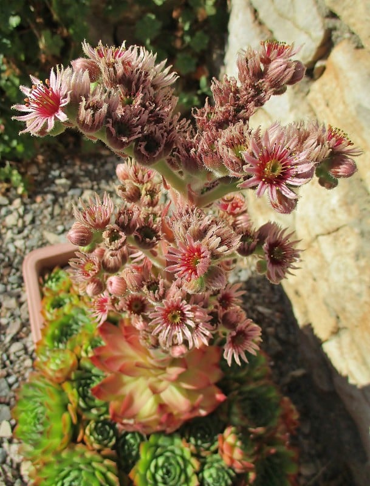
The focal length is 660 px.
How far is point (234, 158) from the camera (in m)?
0.280
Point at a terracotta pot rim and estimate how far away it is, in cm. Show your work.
Pixel: (34, 274)
Endpoints: (34, 341), (51, 245)
Span in pixels = √((51 − 34)² + (341 − 245)²) = 97 px
Actual span ≈ 7.1 cm
Distance from the camera = focal length × actual span ÷ span in pixels = 660 × 7.1 ÷ 97 = 48.3 cm
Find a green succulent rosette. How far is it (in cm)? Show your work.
Pixel: (42, 418)
Endpoints: (39, 373), (44, 458)
Span in pixels = √((44 − 39)² + (458 − 373)²) = 85 px
Actual span ≈ 5.0 cm
Distance from the camera = focal length × actual span ÷ span in pixels = 660 × 5.0 ÷ 85 = 38.8 cm
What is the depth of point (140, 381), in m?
0.393
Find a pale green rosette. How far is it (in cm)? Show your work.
Pixel: (100, 434)
Endpoints: (83, 438), (116, 431)
Span in pixels = √((116 − 83)² + (438 − 431)²) = 34 px
Actual span ≈ 2.0 cm
Distance from the camera = focal length × actual span ÷ span in pixels = 660 × 2.0 ÷ 34 = 38.8 cm
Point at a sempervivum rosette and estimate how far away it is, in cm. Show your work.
Pixel: (154, 382)
Endpoints: (92, 361), (222, 400)
Span in pixels = √((222 − 92)² + (400 − 361)²) = 136 px
Actual span ≈ 7.9 cm
Distance from the camera = focal length × actual span ÷ span in pixels = 660 × 7.9 ÷ 136 = 38.3 cm
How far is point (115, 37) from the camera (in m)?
0.595
